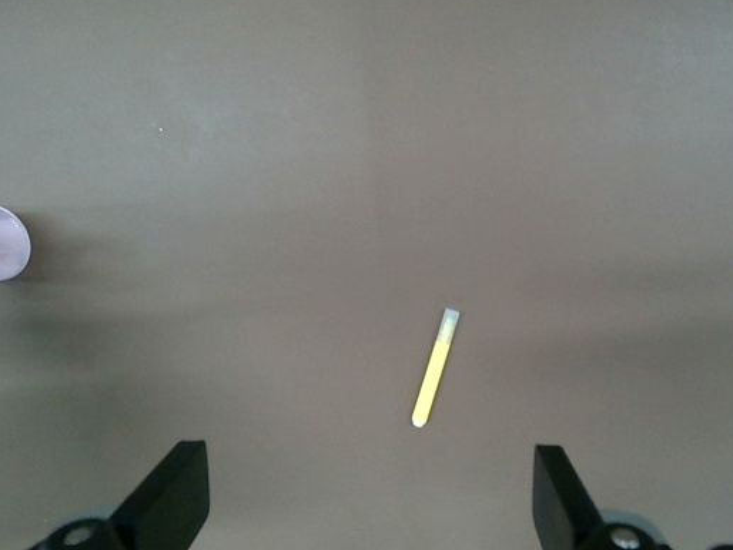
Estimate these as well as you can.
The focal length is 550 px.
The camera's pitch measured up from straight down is 13°.
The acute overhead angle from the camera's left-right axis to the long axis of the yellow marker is 75°.
